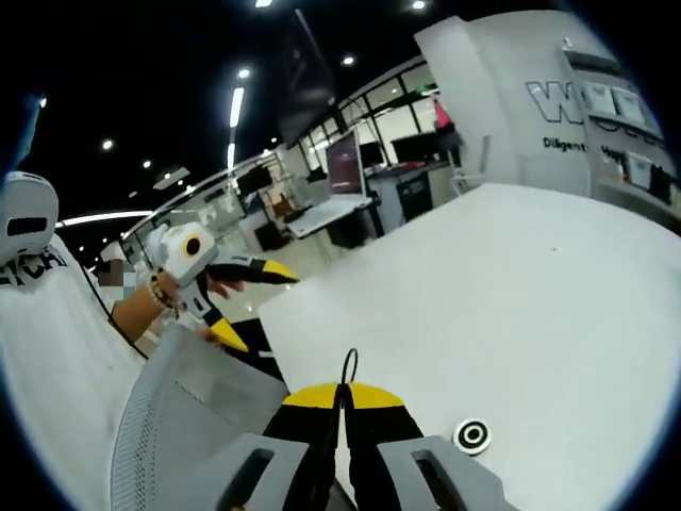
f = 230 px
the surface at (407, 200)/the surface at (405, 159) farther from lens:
surface at (405, 159)
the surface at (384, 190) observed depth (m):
2.12
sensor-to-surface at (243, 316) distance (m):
2.25
